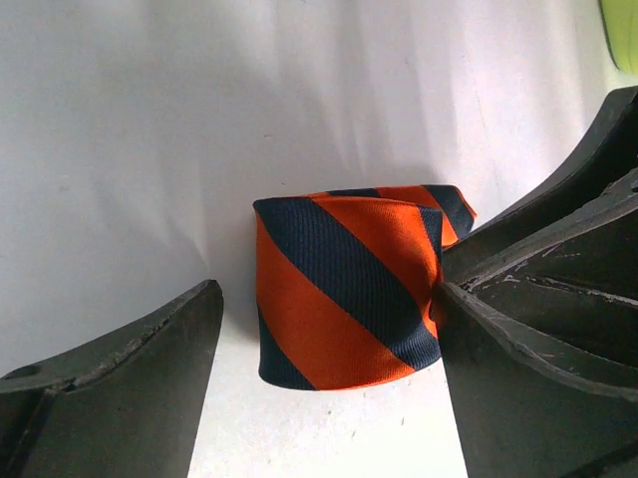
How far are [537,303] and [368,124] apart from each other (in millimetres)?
114

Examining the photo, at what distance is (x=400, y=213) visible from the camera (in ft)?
0.446

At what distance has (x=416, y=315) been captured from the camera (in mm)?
141

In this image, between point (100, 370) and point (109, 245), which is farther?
point (109, 245)

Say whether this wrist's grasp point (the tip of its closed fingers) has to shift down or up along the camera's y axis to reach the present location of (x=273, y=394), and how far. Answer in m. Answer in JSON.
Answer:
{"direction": "down", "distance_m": 0.045}

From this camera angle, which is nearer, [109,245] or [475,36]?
[109,245]

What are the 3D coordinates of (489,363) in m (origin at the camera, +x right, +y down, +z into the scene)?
(0.039, 0.029, 0.096)

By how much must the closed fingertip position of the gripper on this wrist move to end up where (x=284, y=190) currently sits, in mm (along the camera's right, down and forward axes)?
(-16, -38, 28)

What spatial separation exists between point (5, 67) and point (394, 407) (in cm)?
20.8

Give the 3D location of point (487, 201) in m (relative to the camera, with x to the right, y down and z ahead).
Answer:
(0.113, -0.025, 0.282)

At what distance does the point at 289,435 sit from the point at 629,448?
0.143m

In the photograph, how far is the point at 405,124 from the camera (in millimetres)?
229

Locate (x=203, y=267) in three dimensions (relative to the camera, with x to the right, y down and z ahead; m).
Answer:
(-0.041, 0.010, 0.154)

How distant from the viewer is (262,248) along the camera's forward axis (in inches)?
5.52

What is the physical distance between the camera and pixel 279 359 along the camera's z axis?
0.139 metres

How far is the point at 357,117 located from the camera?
20.6 cm

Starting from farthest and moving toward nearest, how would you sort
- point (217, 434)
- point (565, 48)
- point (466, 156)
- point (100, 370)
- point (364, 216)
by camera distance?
point (565, 48)
point (466, 156)
point (217, 434)
point (364, 216)
point (100, 370)

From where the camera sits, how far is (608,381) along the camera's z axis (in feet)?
0.210

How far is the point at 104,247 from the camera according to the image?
13.4 cm

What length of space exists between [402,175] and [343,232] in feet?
0.344

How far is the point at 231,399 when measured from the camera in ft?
0.525

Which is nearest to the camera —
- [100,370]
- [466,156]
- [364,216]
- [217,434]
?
[100,370]

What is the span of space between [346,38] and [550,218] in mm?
124

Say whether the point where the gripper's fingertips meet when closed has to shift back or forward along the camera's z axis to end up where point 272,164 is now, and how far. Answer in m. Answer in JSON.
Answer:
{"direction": "forward", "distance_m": 0.025}

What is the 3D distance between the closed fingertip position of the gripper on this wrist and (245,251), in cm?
3.6

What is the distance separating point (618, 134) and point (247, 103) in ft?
0.494

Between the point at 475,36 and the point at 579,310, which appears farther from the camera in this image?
the point at 475,36
